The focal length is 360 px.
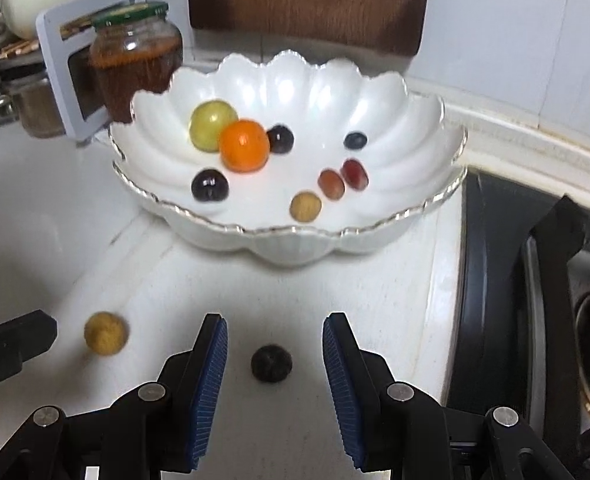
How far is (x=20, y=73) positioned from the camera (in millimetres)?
307

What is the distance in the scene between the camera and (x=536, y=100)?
12.40 inches

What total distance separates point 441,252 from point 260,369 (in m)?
0.163

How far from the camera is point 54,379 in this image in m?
0.178

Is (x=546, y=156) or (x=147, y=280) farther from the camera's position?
(x=546, y=156)

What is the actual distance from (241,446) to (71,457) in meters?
0.122

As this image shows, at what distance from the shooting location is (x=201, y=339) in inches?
4.14

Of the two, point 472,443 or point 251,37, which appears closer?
point 472,443

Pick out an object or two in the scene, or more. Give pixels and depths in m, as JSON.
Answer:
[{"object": "dark fruit", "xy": [271, 364], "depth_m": 0.188}]

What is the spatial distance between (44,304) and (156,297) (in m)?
0.091

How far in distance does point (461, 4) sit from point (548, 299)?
0.949ft

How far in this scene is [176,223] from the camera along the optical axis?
0.659 ft

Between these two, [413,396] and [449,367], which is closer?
[413,396]

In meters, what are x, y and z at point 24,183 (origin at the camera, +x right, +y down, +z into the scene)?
(-0.303, -0.061, 0.320)

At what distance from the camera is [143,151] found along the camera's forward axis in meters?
0.277

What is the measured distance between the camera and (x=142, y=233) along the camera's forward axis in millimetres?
270

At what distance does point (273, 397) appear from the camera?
186 mm

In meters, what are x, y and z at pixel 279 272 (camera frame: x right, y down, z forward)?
(-0.011, 0.022, 0.249)
